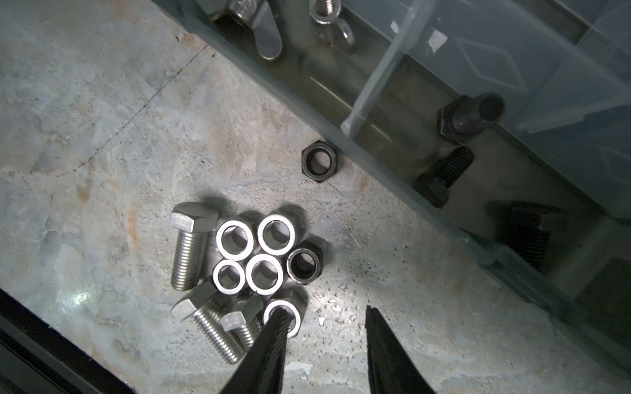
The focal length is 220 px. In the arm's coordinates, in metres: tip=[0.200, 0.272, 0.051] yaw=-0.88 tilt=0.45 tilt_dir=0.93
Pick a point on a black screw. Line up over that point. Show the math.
Black screw: at (432, 185)
Spot straight below the gripper: (329, 276)
Offset right in the picture ≈ 0.054 m
Offset up in the picture ≈ 0.054 m
Picture right, in the arm's axes = (cos(yaw), sin(yaw)) = (cos(-0.88), sin(-0.88)) = (0.637, -0.771)
Picture up, in the arm's axes = (-sin(yaw), cos(yaw)) = (0.771, 0.637)
Move = offset right * picture right + offset up * picture up = 0.054 * (0.637, -0.771) + 0.054 * (0.771, 0.637) = (0.076, -0.007) m
Goal = tip + move = (0.200, 0.272) + (0.076, -0.007) = (0.276, 0.265) m
Distance to move = sqrt(0.076^2 + (-0.007)^2) = 0.076 m
Already lined up (within 0.02 m)? 0.076 >= 0.02, so no
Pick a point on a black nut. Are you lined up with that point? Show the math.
Black nut: at (318, 174)
Spot straight below the gripper: (329, 276)
Offset right in the picture ≈ -0.005 m
Offset up in the picture ≈ 0.060 m
Picture right, in the arm's axes = (cos(yaw), sin(yaw)) = (cos(-0.88), sin(-0.88)) = (0.637, -0.771)
Picture up, in the arm's axes = (-sin(yaw), cos(yaw)) = (0.771, 0.637)
Move = offset right * picture right + offset up * picture up = -0.005 * (0.637, -0.771) + 0.060 * (0.771, 0.637) = (0.043, 0.042) m
Goal = tip + move = (0.200, 0.272) + (0.043, 0.042) = (0.243, 0.314) m
Distance to move = sqrt(0.043^2 + 0.042^2) = 0.060 m
Lined up (within 0.02 m)? 0.060 >= 0.02, so no
